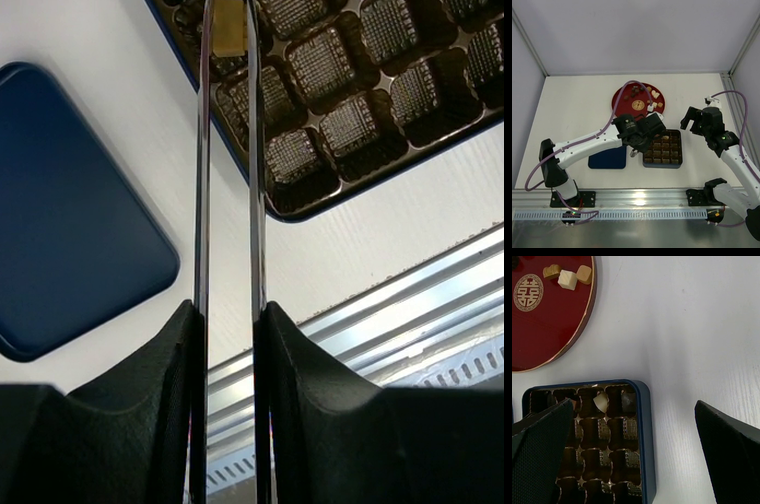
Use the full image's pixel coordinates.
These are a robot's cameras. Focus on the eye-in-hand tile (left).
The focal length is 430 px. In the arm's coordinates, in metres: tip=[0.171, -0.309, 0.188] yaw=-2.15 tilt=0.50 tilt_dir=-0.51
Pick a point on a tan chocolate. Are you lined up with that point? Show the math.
Tan chocolate: pixel (228, 35)
Where the gripper would land: (240, 196)
Gap right in the image ≈ -0.002 m
Gap up in the image ≈ 0.088 m
Image right, in the arm's axes = (cos(yaw), sin(yaw)) = (cos(-2.15), sin(-2.15)) = (-0.547, -0.837)
Image up, in the arm's axes = (-sin(yaw), cos(yaw)) = (0.837, -0.547)
Move = gap right × image right + gap up × image up = -0.002 × (-0.547, -0.837) + 0.088 × (0.837, -0.547) = (0.075, -0.046) m
Goal = tip + move = (0.171, -0.309) + (0.075, -0.046) = (0.246, -0.355) m
Length of the move = √(0.075² + (-0.046)²) = 0.088 m
Lined up (within 0.02 m)? 0.088 ≥ 0.02, so no
